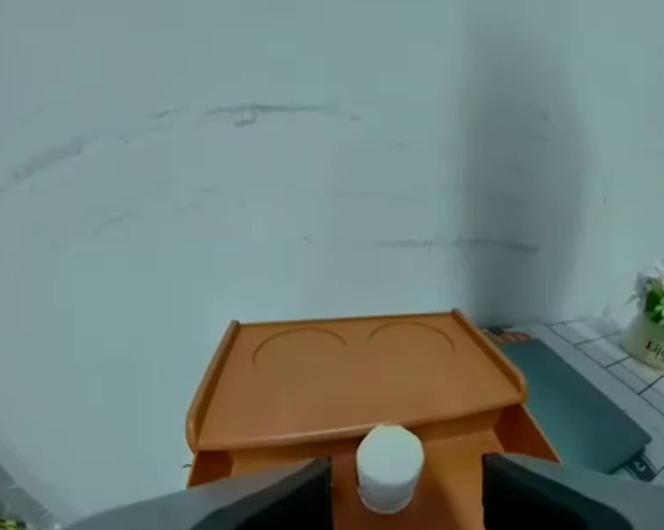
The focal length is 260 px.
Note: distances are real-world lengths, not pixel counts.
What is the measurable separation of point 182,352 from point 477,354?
1.266 feet

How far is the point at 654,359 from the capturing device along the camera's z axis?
0.20 m

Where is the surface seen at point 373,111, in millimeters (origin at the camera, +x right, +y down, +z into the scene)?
(39, -179, 297)

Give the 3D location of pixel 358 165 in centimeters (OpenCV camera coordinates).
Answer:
(2.7, -11.7, 31.3)

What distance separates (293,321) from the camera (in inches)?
10.87

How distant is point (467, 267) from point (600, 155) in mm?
338

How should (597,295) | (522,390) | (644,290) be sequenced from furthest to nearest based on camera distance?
(597,295) > (644,290) > (522,390)

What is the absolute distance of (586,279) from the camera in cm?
37.4

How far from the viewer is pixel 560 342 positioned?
1.033 feet

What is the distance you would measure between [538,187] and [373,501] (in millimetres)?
450

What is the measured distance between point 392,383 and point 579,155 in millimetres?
473

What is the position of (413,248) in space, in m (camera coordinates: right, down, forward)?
(0.107, -0.025, 0.345)

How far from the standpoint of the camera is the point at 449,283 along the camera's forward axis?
36.1 cm

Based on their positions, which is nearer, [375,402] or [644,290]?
[375,402]

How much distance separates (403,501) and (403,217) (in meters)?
0.30

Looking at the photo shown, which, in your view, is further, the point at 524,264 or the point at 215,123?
the point at 524,264

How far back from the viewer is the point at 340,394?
0.17 meters

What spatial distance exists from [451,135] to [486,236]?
149 mm

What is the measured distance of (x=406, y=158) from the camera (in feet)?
1.03

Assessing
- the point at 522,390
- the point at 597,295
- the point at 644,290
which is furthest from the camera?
the point at 597,295

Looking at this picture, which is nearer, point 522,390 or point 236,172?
point 522,390

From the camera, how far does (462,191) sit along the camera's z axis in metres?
0.33

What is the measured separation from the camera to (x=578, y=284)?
37.6cm
